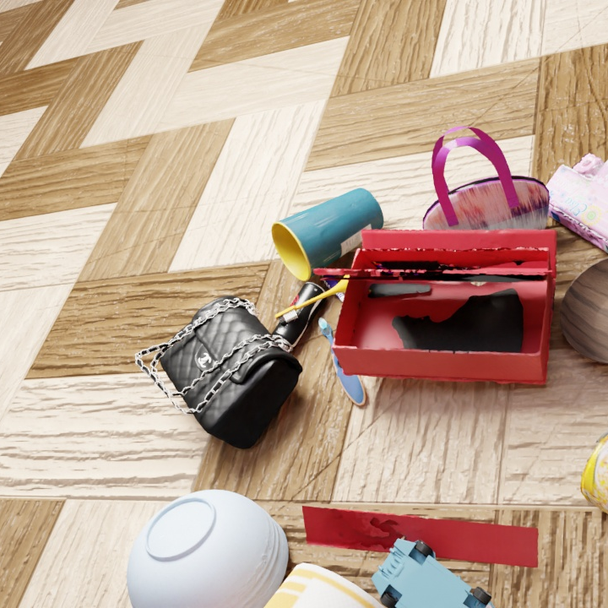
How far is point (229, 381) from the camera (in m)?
0.778
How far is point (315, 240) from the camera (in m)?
0.894
